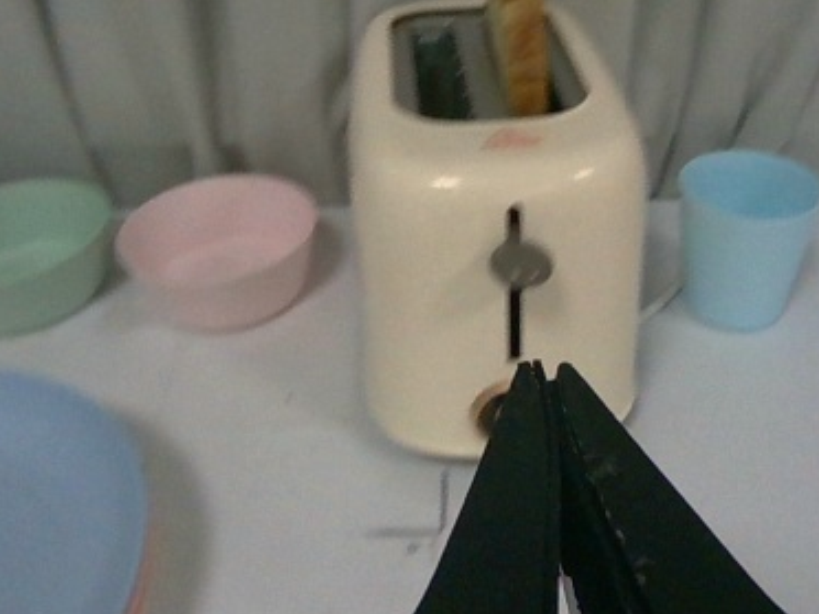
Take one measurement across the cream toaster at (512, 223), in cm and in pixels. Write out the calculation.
Physical span: about 12.1 cm
Opposite edges: (358, 234), (643, 215)
Span in pixels = sqrt((643 - 358)^2 + (234 - 215)^2) = 286 px
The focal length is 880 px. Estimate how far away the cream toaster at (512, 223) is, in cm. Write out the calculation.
Depth = focal length * physical span / span in pixels = 880 * 12.1 / 286 = 37.2 cm
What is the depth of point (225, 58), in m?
0.548
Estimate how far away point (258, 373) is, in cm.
48.4
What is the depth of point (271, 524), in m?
0.392
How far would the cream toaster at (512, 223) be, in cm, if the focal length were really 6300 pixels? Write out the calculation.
Depth = focal length * physical span / span in pixels = 6300 * 12.1 / 286 = 266.5 cm
